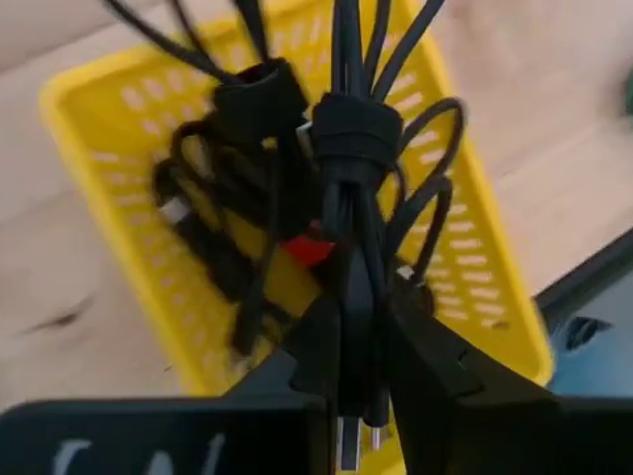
| the yellow plastic basket at pixel column 98, row 120/the spot at column 580, row 48 closer to camera | The yellow plastic basket at pixel column 98, row 120 |
| nearer to lens (the spot at column 81, row 129 / the spot at column 202, row 133) | The spot at column 81, row 129 |
| the spot at column 116, row 240 depth | 12.2 cm |
| estimated depth of the spot at column 257, row 120 | 12.3 cm |
| range to the spot at column 28, row 230 | 16.8 cm |
| camera range to the spot at column 222, row 114 | 12.2 cm |
| real distance the spot at column 81, row 129 to the yellow plastic basket at pixel column 98, row 120 | 1.1 cm |
| Euclidean the spot at column 116, row 240–the spot at column 202, row 133 | 5.7 cm |
